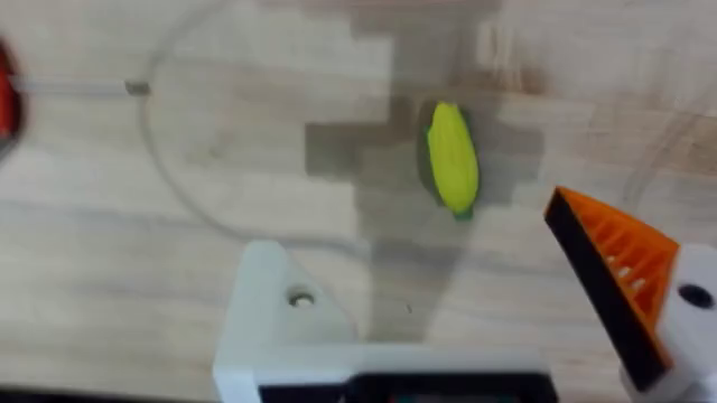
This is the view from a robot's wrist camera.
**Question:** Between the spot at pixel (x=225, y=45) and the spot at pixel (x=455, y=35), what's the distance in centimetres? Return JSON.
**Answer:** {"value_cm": 17.4}

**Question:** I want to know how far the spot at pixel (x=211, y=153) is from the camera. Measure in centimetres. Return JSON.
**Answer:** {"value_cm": 32.9}

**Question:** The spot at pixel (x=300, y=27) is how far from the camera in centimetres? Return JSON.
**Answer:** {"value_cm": 30.6}

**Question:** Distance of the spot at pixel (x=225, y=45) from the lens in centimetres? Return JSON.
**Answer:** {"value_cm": 31.0}

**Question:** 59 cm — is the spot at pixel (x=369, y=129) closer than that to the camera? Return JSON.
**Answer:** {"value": true}

